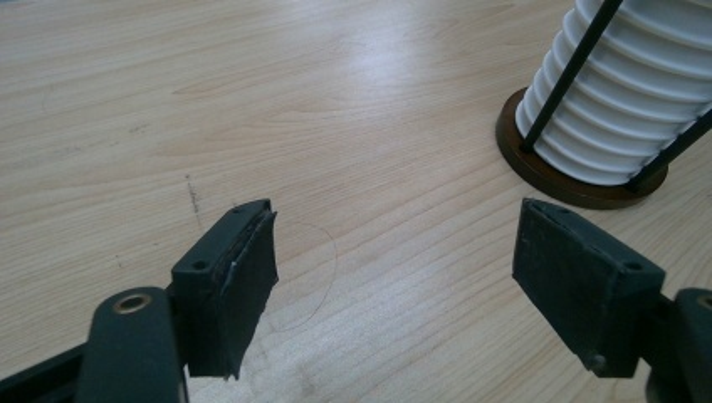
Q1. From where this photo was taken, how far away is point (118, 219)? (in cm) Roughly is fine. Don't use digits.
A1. twenty centimetres

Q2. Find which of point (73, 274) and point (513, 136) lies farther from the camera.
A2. point (513, 136)

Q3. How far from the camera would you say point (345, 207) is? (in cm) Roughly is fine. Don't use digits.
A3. twenty-one centimetres

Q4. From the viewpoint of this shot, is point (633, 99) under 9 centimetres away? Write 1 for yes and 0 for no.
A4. 0

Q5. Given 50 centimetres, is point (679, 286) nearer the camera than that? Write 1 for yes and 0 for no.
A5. 1

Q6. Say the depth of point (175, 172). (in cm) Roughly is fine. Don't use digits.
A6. twenty-two centimetres

